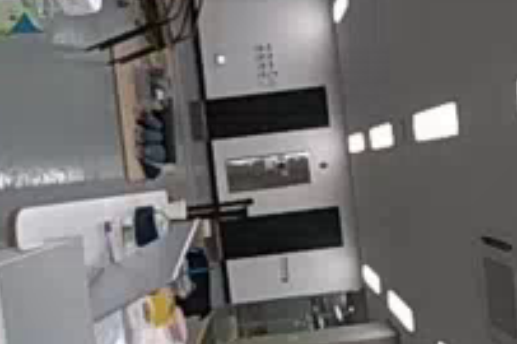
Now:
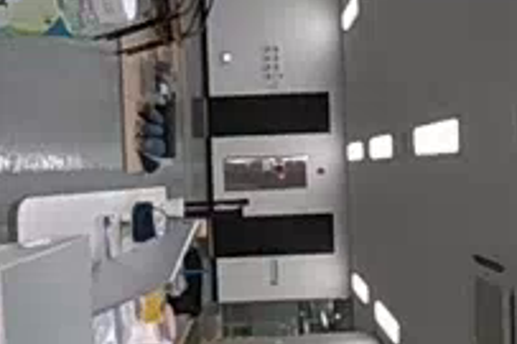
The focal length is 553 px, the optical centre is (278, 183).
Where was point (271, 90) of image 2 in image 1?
[267, 88]
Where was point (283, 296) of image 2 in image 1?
[296, 293]
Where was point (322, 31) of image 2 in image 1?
[314, 26]
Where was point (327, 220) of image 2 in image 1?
[333, 214]
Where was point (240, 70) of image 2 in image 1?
[235, 70]
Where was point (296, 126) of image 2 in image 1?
[295, 122]
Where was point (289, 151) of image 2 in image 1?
[290, 148]
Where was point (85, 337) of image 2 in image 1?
[81, 336]
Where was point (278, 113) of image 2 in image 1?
[276, 111]
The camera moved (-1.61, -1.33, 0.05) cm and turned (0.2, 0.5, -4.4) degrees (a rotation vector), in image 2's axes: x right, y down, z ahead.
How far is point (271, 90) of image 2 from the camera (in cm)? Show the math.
Same point in image 1: (267, 88)
Lens distortion: small
Without the rotation = (267, 88) rotated by (-0.2, -0.5, 4.4) degrees = (269, 89)
Disparity in x = 269 − 271 = -2 px, too small to triangulate
Depth ≈ 727.5 cm
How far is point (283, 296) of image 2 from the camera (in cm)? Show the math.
Same point in image 1: (296, 293)
Lens distortion: small
Without the rotation = (296, 293) rotated by (-0.2, -0.5, 4.4) degrees = (283, 296)
Disparity in x = 283 − 283 = 0 px, too small to triangulate
Depth ≈ 764.0 cm
